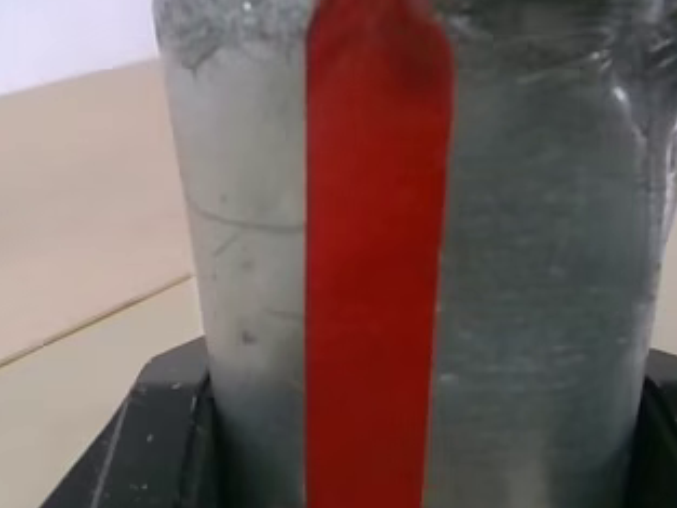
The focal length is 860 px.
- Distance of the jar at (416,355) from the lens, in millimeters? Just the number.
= 63
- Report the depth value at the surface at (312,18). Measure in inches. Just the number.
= 2.3
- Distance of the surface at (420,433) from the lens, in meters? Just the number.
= 0.065
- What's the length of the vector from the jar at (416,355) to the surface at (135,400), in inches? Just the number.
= 1.1
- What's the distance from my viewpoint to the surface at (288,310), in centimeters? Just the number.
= 6.5
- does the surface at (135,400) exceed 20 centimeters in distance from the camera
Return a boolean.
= false
